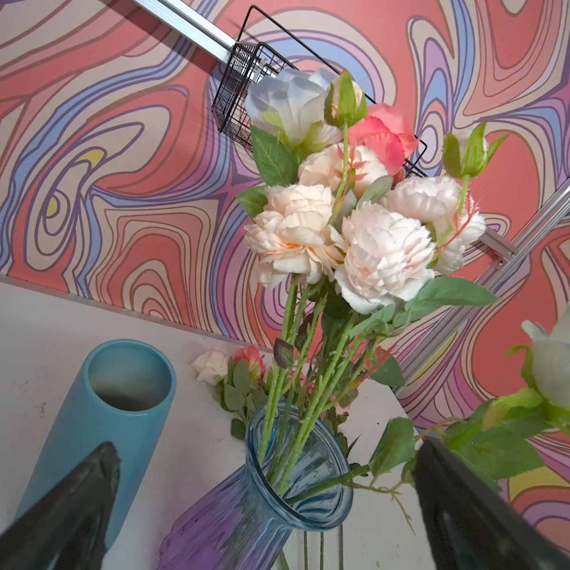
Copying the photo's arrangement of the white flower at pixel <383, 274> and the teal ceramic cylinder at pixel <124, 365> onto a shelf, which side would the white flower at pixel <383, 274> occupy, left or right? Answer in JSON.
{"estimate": "right"}
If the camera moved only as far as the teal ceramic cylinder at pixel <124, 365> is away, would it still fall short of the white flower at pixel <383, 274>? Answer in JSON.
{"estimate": "no"}
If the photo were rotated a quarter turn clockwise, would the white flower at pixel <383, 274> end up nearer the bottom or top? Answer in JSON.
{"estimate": "bottom"}
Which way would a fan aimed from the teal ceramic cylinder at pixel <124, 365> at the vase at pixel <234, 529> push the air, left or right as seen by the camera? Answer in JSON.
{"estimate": "right"}
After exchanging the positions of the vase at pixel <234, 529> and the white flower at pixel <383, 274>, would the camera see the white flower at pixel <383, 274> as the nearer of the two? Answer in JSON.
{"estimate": "no"}
